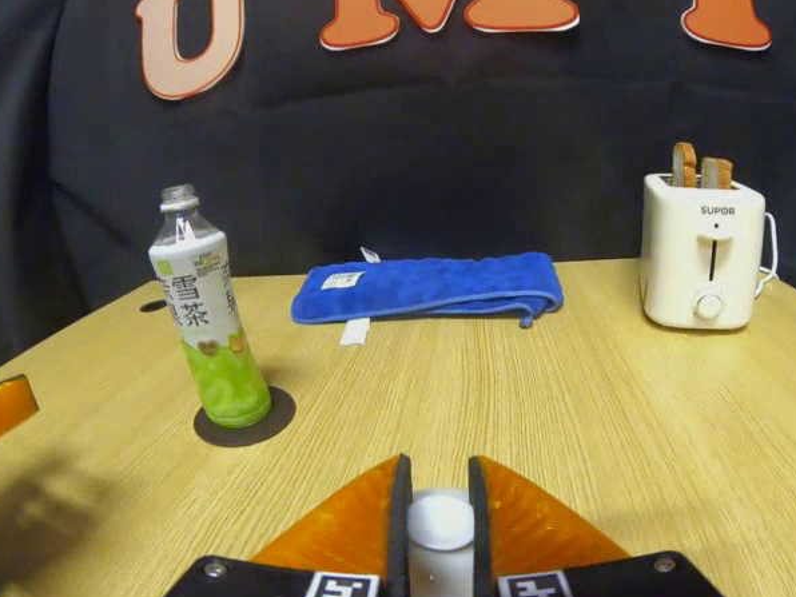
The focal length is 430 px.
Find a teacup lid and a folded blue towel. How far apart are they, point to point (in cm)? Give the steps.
Teacup lid: pixel (440, 524), depth ~ 10.9 cm
Folded blue towel: pixel (430, 287), depth ~ 56.5 cm
Gap in the image plane ~ 6.8 cm
Depth gap = 56.5 - 10.9 = 45.6 cm
Distance = sqrt(gap in the image plane**2 + depth gap**2) = sqrt(6.8**2 + 45.6**2) = 46.1 cm
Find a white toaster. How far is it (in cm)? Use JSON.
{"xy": [701, 233], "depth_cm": 38.2}
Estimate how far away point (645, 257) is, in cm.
51.7
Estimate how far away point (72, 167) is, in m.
0.691
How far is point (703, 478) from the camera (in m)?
0.214
